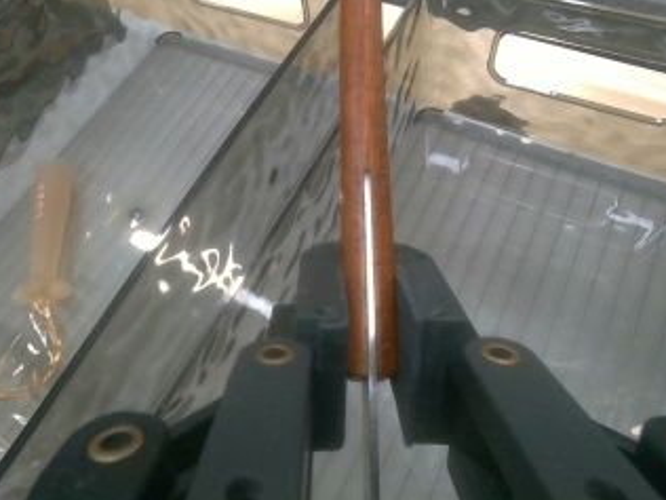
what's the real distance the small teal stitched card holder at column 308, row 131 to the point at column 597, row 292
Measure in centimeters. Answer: can't see any small teal stitched card holder
At what distance from the camera does the point at column 24, row 359 appear, in centimeters? Answer: 21.4
Order the point at column 135, row 404 and the brown handle by distance to the camera: which is closest? Answer: brown handle
